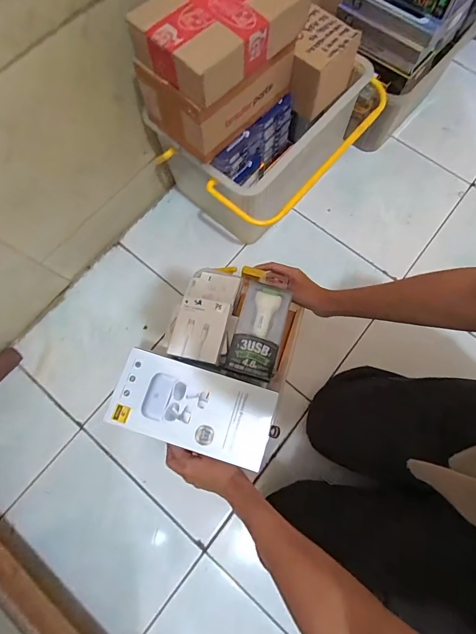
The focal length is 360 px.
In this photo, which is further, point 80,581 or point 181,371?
point 80,581

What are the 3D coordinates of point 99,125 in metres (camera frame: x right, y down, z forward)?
(-0.212, -0.298, 0.533)

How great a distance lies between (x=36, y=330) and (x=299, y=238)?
563 mm

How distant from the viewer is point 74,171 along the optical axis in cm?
56.8

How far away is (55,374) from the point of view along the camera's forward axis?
71.6 cm

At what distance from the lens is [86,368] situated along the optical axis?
71.4 cm

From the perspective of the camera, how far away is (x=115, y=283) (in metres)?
0.742

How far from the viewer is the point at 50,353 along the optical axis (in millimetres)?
721

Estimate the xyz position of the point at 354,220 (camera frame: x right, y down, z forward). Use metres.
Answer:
(0.257, -0.217, 0.763)

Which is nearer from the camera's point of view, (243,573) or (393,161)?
(243,573)

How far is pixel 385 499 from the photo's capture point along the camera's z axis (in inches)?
21.62

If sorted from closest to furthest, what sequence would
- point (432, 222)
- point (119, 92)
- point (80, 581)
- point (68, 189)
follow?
point (119, 92) → point (68, 189) → point (80, 581) → point (432, 222)

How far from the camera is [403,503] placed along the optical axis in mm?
538

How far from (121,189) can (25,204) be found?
187 mm

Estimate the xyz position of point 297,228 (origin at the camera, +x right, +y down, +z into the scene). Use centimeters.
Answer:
(13.0, -19.8, 75.7)

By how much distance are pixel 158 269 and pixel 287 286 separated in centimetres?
31.1

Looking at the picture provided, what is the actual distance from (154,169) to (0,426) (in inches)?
22.08

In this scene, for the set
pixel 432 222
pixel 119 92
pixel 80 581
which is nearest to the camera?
pixel 119 92

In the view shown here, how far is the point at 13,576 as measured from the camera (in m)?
0.577

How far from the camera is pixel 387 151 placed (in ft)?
2.584

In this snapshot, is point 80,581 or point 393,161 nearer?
point 80,581

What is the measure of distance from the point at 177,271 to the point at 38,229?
0.259m

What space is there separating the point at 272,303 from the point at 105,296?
402 millimetres
